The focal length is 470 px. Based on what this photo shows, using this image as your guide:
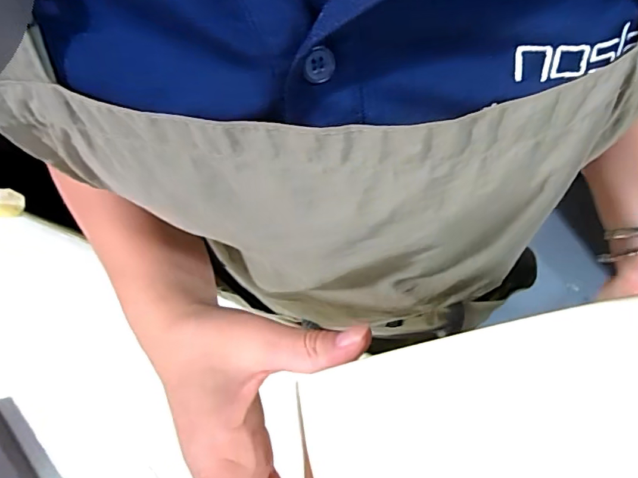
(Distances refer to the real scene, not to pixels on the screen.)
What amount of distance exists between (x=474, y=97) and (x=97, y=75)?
12.4 cm

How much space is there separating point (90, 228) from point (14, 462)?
0.835ft

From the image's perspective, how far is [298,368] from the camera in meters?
0.212

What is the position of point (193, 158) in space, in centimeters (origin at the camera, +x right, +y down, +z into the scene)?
(-4.2, -2.8, 17.2)

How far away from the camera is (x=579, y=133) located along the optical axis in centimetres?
15.0

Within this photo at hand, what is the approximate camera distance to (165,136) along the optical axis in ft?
0.551

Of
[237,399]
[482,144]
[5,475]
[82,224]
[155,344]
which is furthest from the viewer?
[5,475]

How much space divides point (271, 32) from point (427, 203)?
7.5 cm

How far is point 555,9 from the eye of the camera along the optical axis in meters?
0.128

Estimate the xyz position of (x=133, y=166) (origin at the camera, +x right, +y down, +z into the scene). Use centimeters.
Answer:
(-6.5, -2.7, 18.3)

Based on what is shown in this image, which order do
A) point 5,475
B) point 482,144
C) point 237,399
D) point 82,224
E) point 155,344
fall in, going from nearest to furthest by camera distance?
point 482,144 → point 237,399 → point 155,344 → point 82,224 → point 5,475

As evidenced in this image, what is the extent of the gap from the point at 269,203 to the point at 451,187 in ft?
0.216

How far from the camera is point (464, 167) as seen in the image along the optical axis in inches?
6.12

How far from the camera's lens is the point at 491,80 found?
141mm

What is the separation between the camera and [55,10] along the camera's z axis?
0.540ft

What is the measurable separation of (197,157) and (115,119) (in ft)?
0.092

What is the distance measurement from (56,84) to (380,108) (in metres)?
0.108

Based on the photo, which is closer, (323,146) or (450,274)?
(323,146)

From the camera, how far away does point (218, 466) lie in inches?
7.73

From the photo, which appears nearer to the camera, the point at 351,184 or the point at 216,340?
the point at 351,184

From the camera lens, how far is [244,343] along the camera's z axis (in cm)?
22.1

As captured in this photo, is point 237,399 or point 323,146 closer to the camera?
point 323,146

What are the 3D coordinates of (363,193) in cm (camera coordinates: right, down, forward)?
(1.6, -1.6, 16.5)
